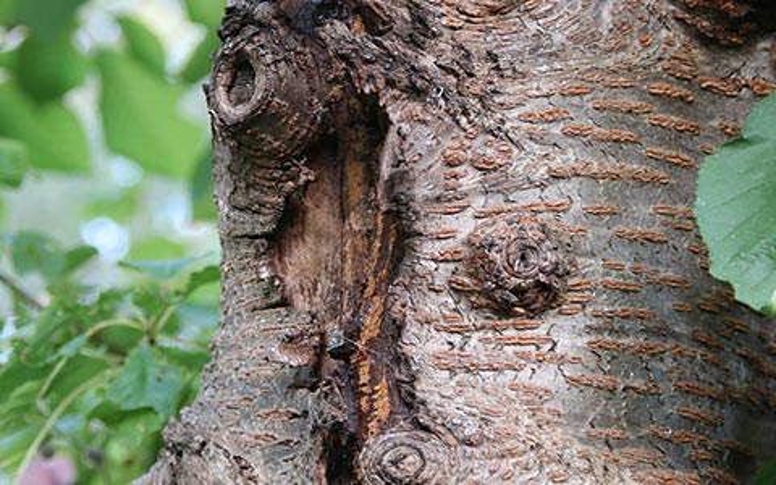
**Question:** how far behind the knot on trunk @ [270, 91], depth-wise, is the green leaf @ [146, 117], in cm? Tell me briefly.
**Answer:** About 51.8 cm further away.

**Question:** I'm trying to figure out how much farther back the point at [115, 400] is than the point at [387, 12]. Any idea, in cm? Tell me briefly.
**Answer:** 14.1 cm, approximately.

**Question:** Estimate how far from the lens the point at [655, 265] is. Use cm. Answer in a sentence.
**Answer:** The camera is 77.3 cm from the point at [655, 265].

